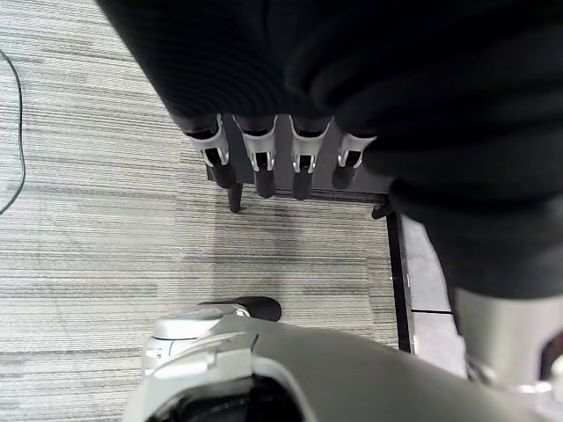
Prompt: How far away does pixel x=520, y=287 sit from the point where this was shot? Measure in centimeters. Digits only.
Response: 6.7

Prompt: Who is nearer to the camera, pixel x=197, y=169 or pixel x=306, y=369?
Response: pixel x=306, y=369

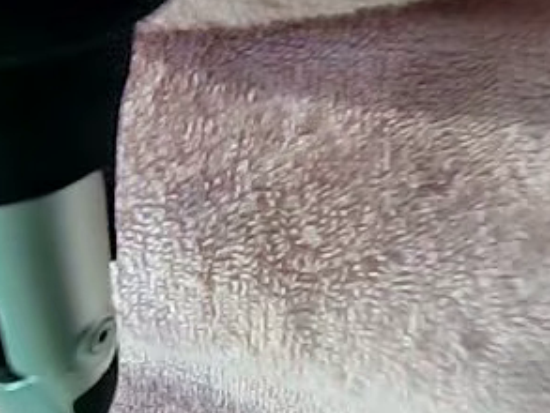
Prompt: How far away does pixel x=502, y=199 sit from the point where this was shot? Measure in centimeters. Digits only.
Response: 11.4

Prompt: Who is nearer to the camera, pixel x=53, y=355 or pixel x=458, y=321?
Response: pixel x=53, y=355

